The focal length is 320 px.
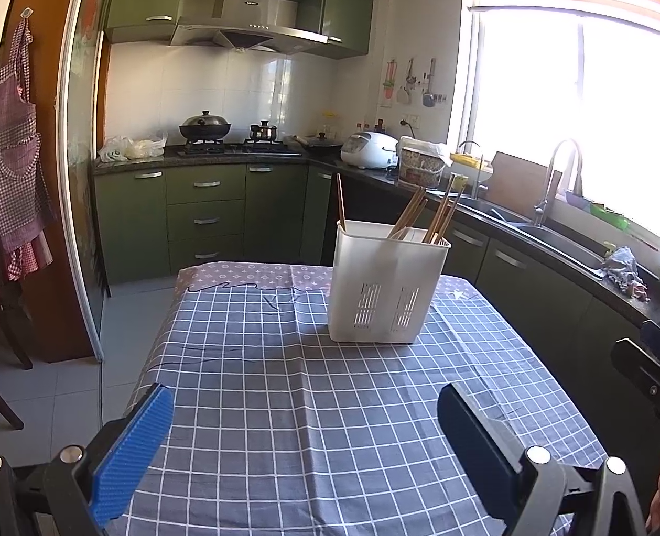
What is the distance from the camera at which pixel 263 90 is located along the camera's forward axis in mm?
2109

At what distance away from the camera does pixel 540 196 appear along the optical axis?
124.3 centimetres

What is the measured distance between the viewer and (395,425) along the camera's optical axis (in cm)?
31.8

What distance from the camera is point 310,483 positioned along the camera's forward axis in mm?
241

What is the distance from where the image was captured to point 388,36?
73.84 inches

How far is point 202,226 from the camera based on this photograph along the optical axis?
5.855ft

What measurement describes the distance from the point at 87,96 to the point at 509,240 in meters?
1.972

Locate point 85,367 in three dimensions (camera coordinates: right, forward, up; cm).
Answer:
(-110.7, 110.4, -43.1)

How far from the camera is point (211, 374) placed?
0.349 metres

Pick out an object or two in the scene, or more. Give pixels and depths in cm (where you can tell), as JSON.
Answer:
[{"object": "window", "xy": [585, 112]}, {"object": "white utensil holder", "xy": [386, 285], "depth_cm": 40.9}, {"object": "grey checked tablecloth", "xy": [287, 427], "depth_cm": 29.9}]

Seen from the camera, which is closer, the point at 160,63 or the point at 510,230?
the point at 510,230

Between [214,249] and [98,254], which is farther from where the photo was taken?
[214,249]

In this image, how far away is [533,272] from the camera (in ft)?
2.806

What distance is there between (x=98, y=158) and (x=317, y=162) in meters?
1.321

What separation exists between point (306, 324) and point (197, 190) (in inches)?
58.77

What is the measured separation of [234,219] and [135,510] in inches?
71.85

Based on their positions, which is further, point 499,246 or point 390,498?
point 499,246

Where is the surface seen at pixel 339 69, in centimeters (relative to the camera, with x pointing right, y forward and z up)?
(11.2, 228.2, 163.1)
